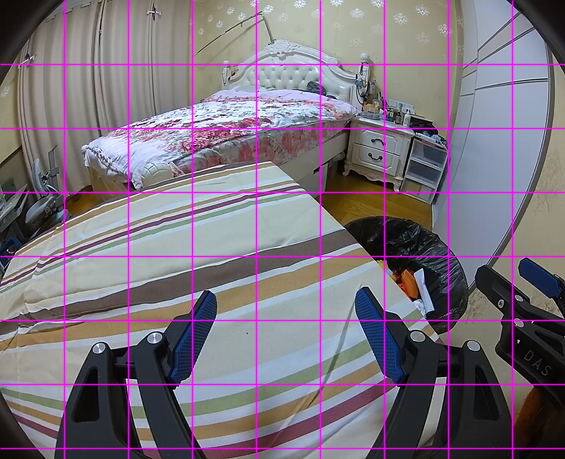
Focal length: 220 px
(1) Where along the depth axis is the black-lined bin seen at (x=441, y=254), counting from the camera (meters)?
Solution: 0.356 m
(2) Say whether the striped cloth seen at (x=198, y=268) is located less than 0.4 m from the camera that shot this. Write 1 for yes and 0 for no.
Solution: 1
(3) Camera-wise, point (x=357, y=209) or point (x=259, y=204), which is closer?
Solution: point (x=259, y=204)
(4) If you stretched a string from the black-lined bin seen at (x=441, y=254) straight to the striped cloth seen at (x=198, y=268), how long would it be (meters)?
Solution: 0.433 m
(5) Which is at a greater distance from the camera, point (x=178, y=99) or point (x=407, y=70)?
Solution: point (x=178, y=99)
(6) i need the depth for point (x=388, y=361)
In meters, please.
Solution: 0.068 m
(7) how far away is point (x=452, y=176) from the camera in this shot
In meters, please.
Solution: 1.117 m
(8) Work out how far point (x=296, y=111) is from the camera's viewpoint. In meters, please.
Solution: 1.115 m
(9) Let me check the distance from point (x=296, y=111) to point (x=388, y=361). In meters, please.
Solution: 1.306 m
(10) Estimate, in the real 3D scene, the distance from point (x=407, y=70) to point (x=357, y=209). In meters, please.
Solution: 1.495 m
